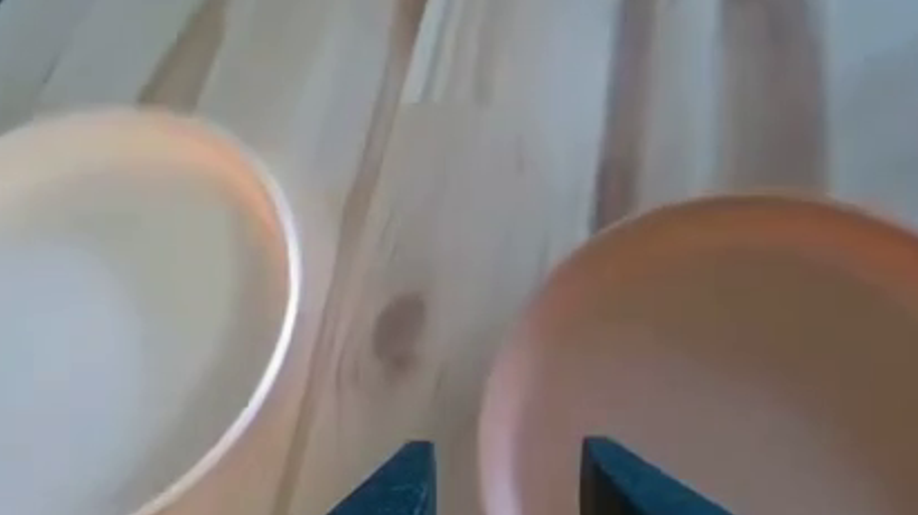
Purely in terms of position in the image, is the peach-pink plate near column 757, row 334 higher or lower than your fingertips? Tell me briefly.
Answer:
The peach-pink plate near column 757, row 334 is higher in the image.
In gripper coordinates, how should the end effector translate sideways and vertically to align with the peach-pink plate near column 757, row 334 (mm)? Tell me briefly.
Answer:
Move 101 mm right and 30 mm down.
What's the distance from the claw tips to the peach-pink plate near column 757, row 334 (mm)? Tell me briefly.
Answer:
That's about 180 mm.
